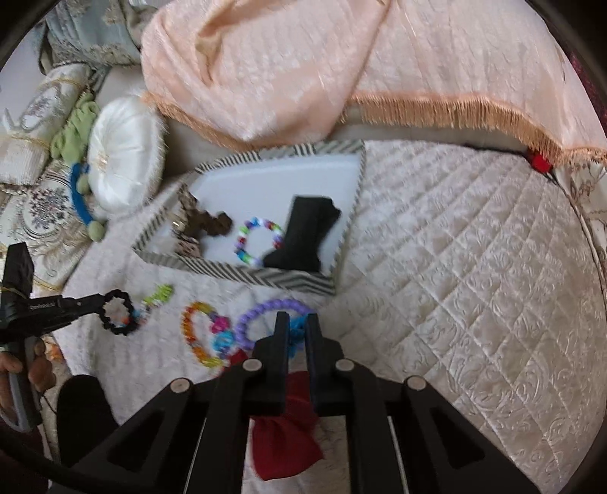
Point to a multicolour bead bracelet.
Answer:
[258, 241]

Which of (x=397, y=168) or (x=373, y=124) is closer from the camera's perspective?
(x=397, y=168)

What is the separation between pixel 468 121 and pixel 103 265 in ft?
2.522

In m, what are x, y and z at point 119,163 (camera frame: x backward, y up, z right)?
(-0.428, 0.243, -0.439)

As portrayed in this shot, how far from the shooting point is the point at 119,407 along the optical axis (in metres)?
0.180

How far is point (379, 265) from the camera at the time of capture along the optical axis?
206 millimetres

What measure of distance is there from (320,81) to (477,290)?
1.148 feet

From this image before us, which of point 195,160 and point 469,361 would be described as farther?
point 195,160

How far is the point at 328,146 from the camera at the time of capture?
1.029ft

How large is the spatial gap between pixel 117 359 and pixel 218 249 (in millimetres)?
213

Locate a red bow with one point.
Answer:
(288, 444)

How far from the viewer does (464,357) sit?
5.08 inches

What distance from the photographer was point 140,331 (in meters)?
0.244

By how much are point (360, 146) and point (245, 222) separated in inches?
7.65

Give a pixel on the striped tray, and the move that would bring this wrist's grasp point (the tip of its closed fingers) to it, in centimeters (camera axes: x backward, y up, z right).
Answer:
(242, 274), offset (-9.3, 2.2, -5.1)

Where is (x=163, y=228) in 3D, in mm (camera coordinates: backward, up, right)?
(-365, 55, -231)

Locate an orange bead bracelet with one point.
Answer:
(191, 330)

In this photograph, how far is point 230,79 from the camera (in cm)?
35.7

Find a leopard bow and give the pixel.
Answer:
(200,224)

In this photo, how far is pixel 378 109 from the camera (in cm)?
29.6

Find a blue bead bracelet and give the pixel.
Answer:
[297,326]

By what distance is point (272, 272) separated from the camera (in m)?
0.197

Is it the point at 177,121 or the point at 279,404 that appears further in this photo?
the point at 177,121
